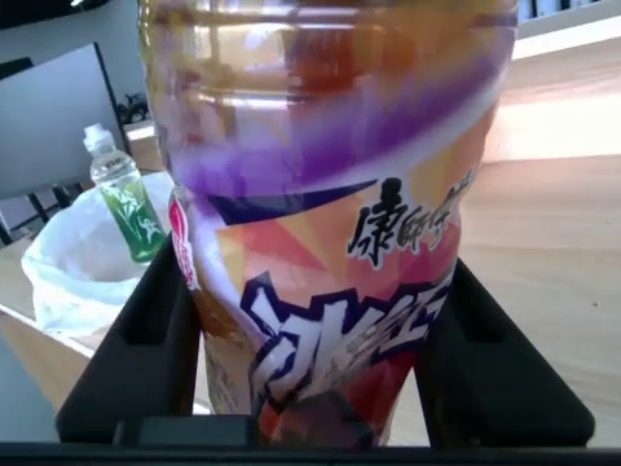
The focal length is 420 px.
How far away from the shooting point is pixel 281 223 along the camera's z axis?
69 mm

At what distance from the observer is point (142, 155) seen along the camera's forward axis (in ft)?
3.235

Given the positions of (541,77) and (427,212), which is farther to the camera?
(541,77)

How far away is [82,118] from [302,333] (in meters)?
1.143

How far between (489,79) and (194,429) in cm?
6.9

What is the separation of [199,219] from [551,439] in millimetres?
66

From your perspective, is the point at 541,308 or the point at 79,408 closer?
the point at 79,408

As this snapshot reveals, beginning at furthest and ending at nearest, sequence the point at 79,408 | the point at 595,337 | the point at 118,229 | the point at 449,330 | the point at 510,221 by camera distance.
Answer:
the point at 118,229
the point at 510,221
the point at 595,337
the point at 449,330
the point at 79,408

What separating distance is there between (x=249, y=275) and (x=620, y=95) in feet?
1.881

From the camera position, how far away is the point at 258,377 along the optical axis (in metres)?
0.088

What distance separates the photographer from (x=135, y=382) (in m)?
0.070

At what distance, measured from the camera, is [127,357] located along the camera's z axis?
0.075m

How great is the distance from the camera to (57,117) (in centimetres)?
106.1

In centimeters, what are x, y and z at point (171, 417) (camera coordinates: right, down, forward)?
(-2.1, 2.8, 6.2)

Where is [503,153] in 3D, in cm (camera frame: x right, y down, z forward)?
(25.6, -10.6, 59.5)

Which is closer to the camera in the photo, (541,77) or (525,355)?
(525,355)

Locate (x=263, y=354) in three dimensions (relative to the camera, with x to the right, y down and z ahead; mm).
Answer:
(-9, 24, 84)

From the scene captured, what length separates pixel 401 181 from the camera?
0.225ft

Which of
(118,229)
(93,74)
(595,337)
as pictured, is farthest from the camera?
(93,74)

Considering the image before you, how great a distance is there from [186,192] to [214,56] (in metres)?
0.025

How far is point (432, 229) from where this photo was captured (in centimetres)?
7.7

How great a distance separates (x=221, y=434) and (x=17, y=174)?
4.848ft

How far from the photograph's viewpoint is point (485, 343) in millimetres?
84
